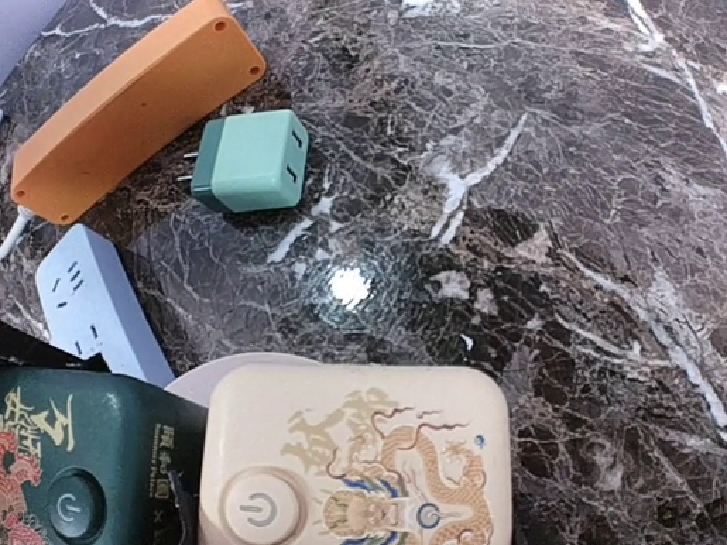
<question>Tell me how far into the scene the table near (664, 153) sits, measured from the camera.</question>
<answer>17.1 centimetres</answer>
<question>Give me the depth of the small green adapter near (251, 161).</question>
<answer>19.6 centimetres</answer>
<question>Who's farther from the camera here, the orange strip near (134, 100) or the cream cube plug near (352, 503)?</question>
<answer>the orange strip</answer>
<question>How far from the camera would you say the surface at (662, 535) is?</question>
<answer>13.0 centimetres</answer>
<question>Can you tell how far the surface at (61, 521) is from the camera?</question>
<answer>7.1 centimetres</answer>
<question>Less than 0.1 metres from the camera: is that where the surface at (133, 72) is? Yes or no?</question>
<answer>no</answer>
